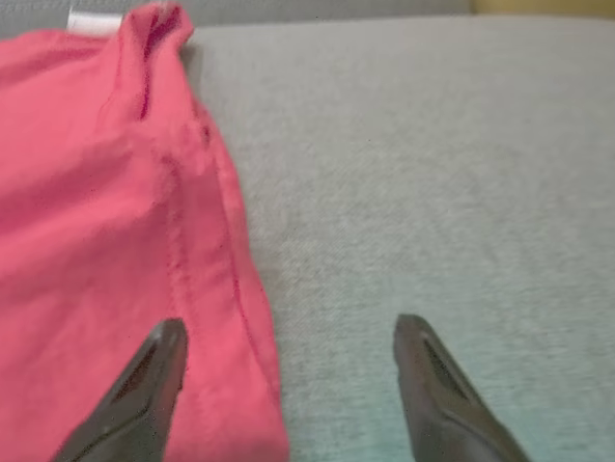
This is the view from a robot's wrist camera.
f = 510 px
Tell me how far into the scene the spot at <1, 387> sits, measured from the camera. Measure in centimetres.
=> 11.3 cm
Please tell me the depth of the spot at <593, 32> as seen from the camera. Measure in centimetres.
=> 31.1 cm
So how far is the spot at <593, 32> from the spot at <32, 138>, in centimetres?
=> 30.2 cm
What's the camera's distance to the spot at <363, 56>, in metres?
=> 0.259 m
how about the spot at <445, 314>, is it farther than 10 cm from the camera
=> yes
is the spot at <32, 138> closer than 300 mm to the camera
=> yes
